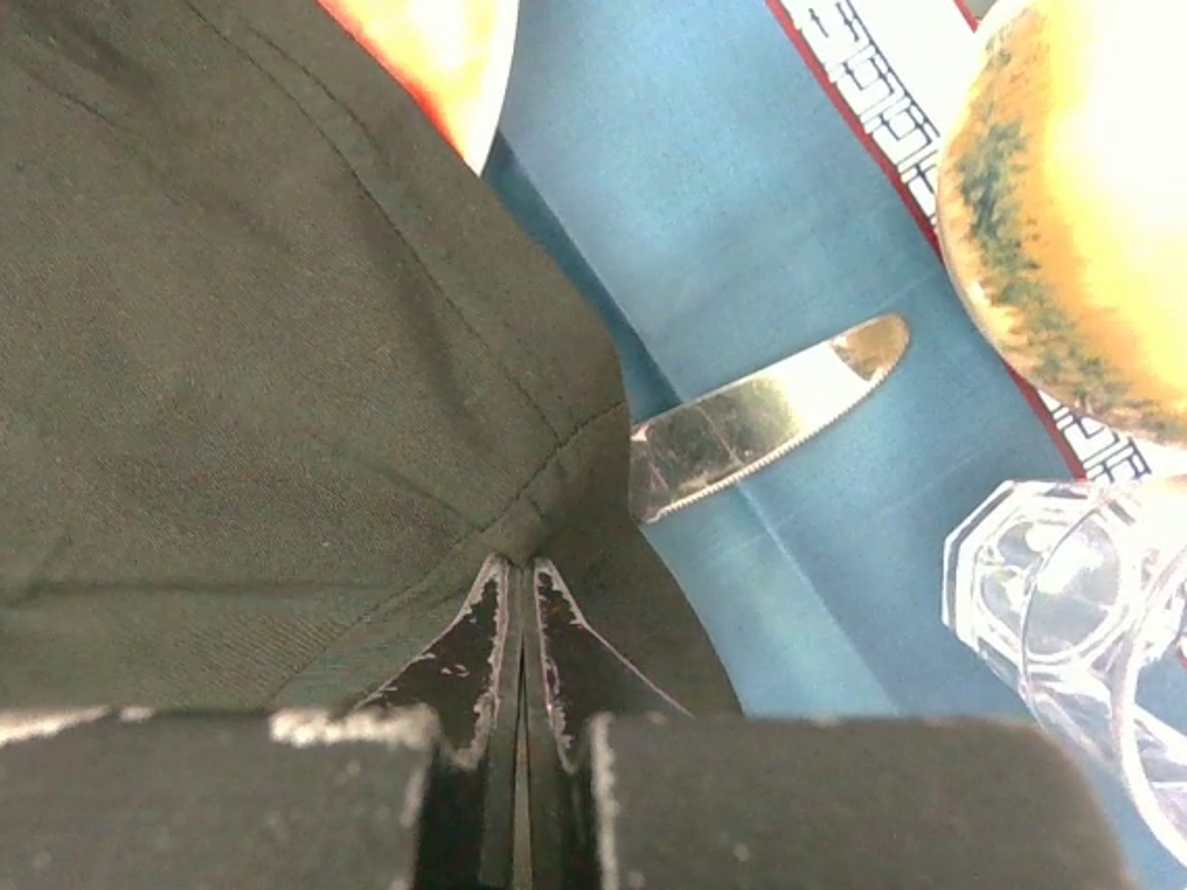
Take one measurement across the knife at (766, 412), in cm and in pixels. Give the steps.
Actual size ≈ 1.9 cm
Endpoints: (749, 374), (785, 451)
Apparent size = √((785 − 749)² + (451 − 374)²) = 85 px
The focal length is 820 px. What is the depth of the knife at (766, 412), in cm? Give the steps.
Depth = focal length × actual size ÷ apparent size = 820 × 1.9 ÷ 85 = 18.3 cm
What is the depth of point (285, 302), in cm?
15.5
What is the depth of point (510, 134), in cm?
17.3
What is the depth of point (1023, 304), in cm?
12.7
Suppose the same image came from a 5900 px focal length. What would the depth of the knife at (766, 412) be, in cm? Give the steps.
Depth = focal length × actual size ÷ apparent size = 5900 × 1.9 ÷ 85 = 131.9 cm
